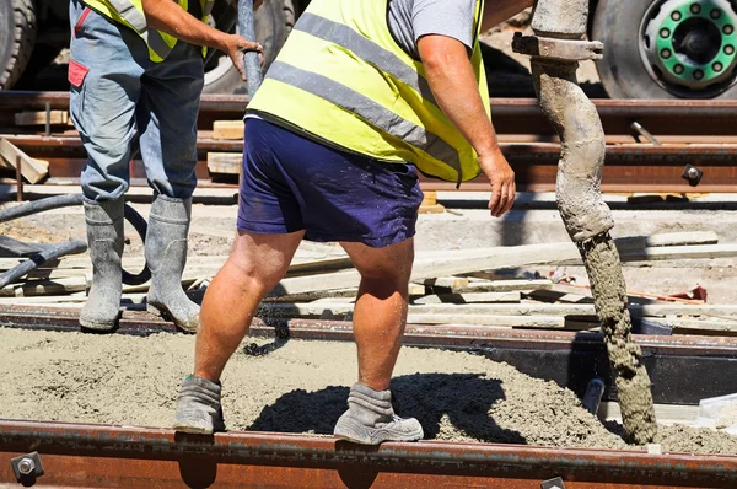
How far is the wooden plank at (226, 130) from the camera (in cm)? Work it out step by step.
Edge pixels: (212, 130), (244, 130)
Physical span ≈ 22.7 cm
Span in pixels = 244 − 212 = 32 px
Focal length ≈ 2340 px
Depth = focal length × physical span / span in pixels = 2340 × 22.7 / 32 = 1659.9 cm
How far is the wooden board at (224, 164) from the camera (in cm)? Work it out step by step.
Edge pixels: (206, 162), (242, 163)
Physical span ≈ 24.7 cm
Span in pixels = √((242 − 206)² + (163 − 162)²) = 36 px
Depth = focal length × physical span / span in pixels = 2340 × 24.7 / 36 = 1605.5 cm
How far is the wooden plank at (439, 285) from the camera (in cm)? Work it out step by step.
Edge pixels: (415, 282), (468, 278)
Physical span ≈ 29.2 cm
Span in pixels = √((468 − 415)² + (282 − 278)²) = 53 px
Depth = focal length × physical span / span in pixels = 2340 × 29.2 / 53 = 1289.2 cm
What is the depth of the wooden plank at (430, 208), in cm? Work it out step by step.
Edge pixels: (418, 209), (445, 208)
Physical span ≈ 18.0 cm
Span in pixels = √((445 − 418)² + (209 − 208)²) = 27 px
Depth = focal length × physical span / span in pixels = 2340 × 18.0 / 27 = 1560.0 cm
